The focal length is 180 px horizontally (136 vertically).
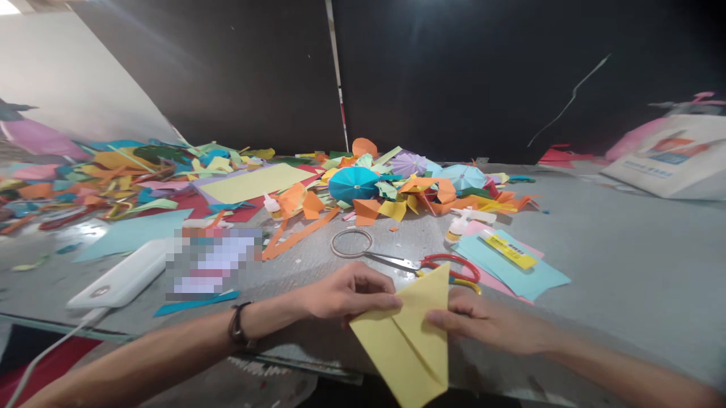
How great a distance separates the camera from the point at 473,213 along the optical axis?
44.8 centimetres

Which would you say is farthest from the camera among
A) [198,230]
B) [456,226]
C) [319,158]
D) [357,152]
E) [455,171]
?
[319,158]

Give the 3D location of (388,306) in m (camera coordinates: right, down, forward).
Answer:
(0.019, 0.156, 0.205)

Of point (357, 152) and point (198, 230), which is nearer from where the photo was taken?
point (198, 230)

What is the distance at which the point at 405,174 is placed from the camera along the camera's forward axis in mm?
569

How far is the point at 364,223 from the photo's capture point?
0.441 metres

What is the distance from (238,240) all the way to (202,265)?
0.232ft

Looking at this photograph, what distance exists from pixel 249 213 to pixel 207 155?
1.663 ft

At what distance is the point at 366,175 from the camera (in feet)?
1.573

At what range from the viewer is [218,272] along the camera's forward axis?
33.9 cm

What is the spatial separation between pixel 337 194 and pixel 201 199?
1.392 ft

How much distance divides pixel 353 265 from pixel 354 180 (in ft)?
0.969

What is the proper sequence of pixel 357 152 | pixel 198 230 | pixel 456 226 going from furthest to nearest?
1. pixel 357 152
2. pixel 198 230
3. pixel 456 226

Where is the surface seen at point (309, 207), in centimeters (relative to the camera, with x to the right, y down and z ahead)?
(-15.0, 1.8, 44.1)

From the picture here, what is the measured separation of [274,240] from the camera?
39.5 cm

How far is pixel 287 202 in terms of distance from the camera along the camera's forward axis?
414mm

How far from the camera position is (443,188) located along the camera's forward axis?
45.4cm

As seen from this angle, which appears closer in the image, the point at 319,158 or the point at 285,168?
the point at 285,168

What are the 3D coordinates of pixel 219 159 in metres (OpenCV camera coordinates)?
(-0.572, -0.208, 0.689)

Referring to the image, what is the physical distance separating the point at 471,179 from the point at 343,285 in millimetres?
510

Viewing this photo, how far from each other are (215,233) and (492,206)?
2.295 ft

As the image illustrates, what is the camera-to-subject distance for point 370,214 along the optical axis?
44.9cm

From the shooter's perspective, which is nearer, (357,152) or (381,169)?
(381,169)
